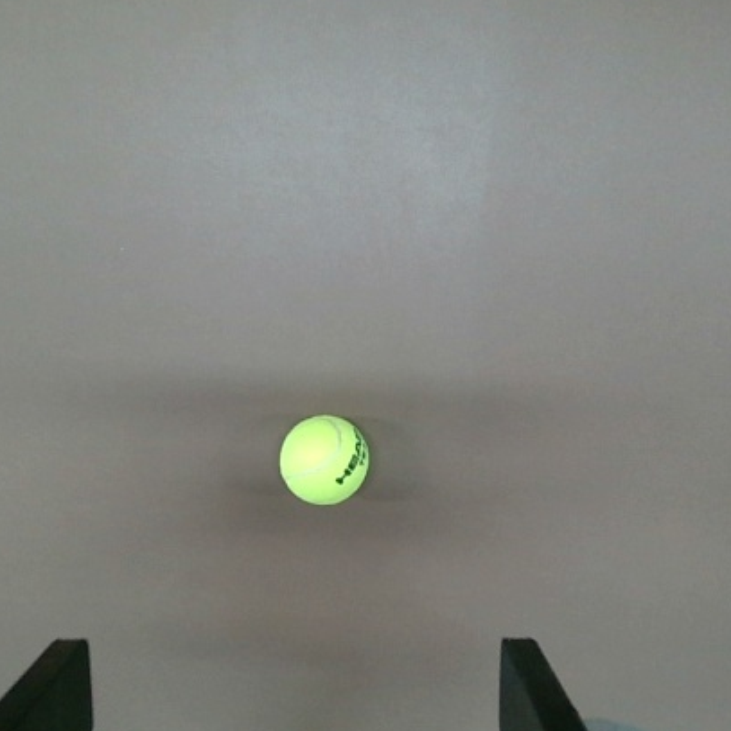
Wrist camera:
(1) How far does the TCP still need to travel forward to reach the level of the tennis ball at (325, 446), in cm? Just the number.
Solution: 32.3
